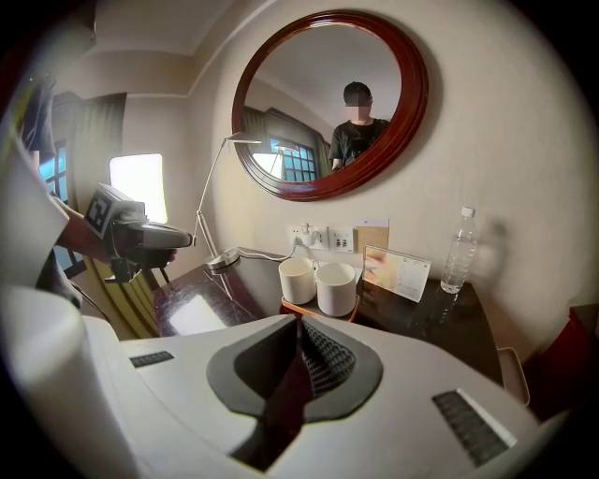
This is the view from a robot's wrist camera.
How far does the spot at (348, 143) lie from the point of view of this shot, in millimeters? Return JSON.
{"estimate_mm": 346}
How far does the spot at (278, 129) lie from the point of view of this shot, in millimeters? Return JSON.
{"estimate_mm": 456}
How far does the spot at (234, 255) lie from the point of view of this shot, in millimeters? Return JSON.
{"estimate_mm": 682}
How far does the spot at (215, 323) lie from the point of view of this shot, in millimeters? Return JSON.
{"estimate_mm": 313}
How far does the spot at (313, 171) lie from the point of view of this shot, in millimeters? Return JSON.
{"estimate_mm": 439}
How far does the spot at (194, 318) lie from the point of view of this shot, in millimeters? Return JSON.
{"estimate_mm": 327}
